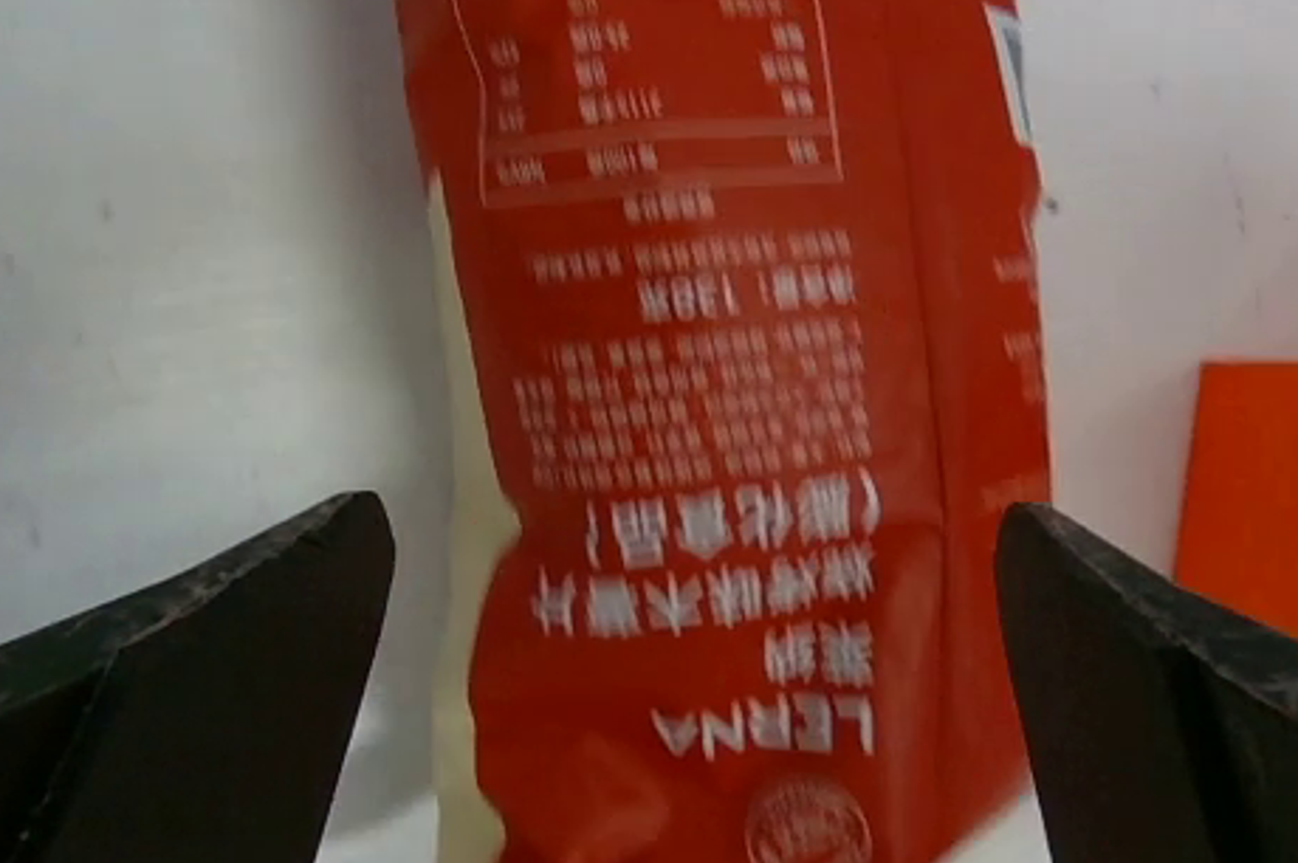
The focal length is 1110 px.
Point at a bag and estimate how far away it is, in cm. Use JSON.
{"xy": [720, 94], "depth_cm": 20.6}
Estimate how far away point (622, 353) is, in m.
0.20
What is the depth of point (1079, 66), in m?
0.39
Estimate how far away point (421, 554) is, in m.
0.26
